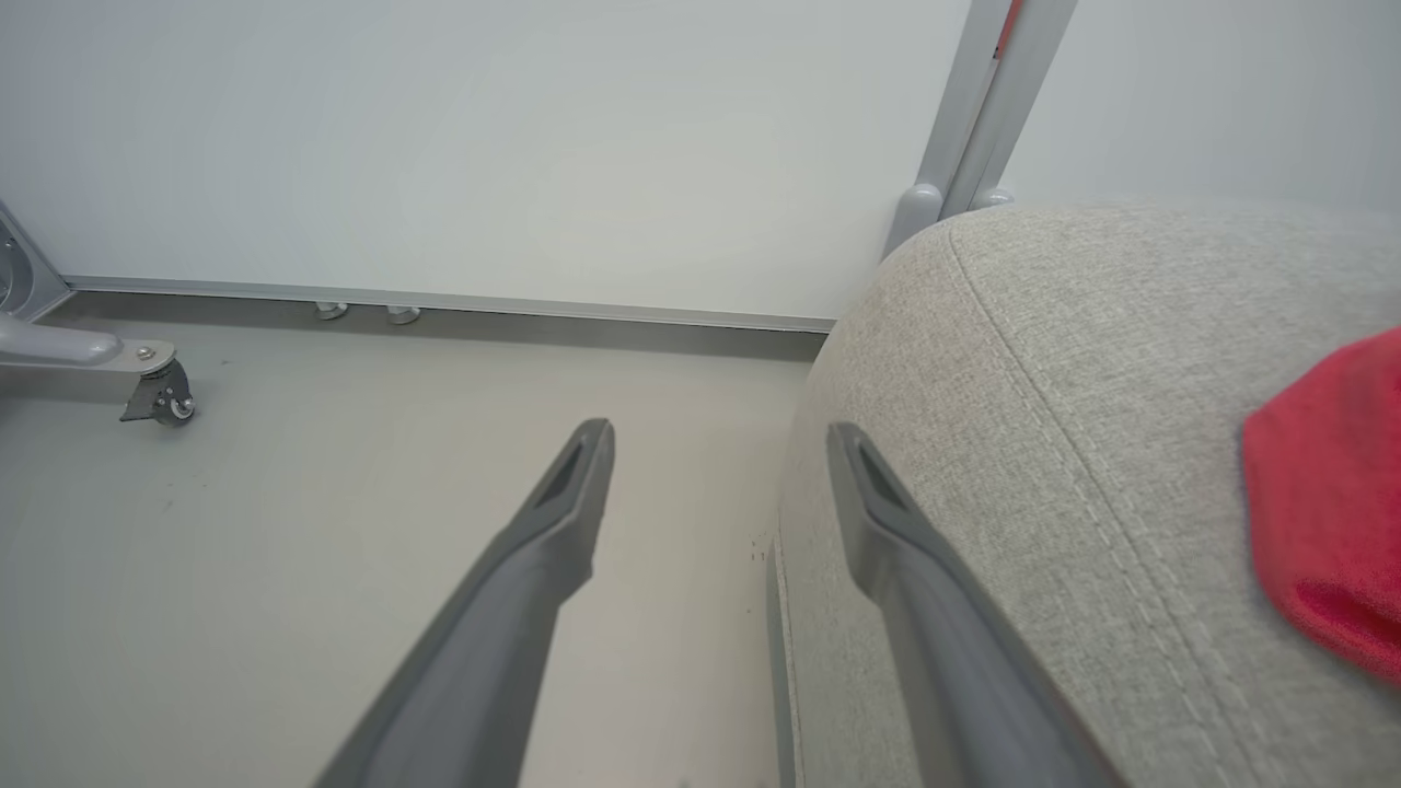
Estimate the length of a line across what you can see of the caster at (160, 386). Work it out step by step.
True size ≈ 5.4 cm
Edges: (156, 420), (163, 366)
Size in the image = sqrt((163 - 156)^2 + (420 - 366)^2) = 54 px
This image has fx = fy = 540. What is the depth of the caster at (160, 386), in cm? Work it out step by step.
Depth = focal length * true size / size in the image = 540 * 5.4 / 54 = 54.0 cm
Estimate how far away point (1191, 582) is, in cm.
11.5
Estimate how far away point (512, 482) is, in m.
0.520
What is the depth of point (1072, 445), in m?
0.149
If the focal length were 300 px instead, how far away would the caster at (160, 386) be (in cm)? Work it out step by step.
Depth = focal length * true size / size in the image = 300 * 5.4 / 54 = 30.0 cm
